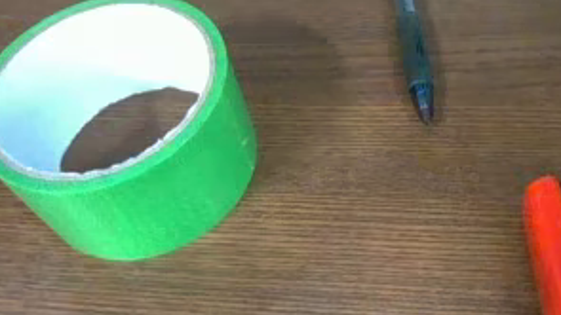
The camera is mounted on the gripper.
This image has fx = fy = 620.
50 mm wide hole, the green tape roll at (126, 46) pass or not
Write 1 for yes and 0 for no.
0
